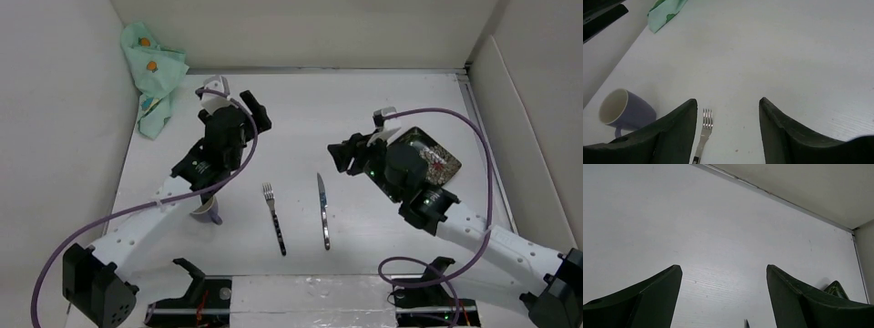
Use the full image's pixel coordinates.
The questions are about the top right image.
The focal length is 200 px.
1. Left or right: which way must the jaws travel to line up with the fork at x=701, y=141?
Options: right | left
left
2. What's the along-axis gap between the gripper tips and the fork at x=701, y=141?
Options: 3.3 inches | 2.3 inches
3.3 inches
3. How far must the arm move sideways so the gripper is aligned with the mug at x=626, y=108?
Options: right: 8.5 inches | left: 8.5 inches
left: 8.5 inches
